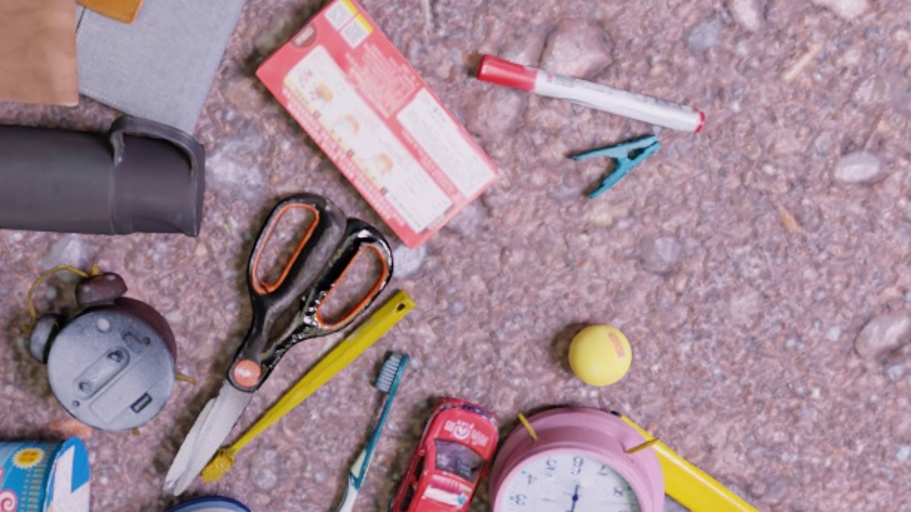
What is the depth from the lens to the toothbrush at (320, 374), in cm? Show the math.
Opposite edges: (202, 479), (409, 296)
Actual span across the view ≈ 18.7 cm
Apparent span = sqrt((409 - 202)^2 + (479 - 296)^2) = 276 px
Focal length ≈ 1360 px
Distance from the camera = focal length * actual span / apparent span = 1360 * 18.7 / 276 = 92.1 cm
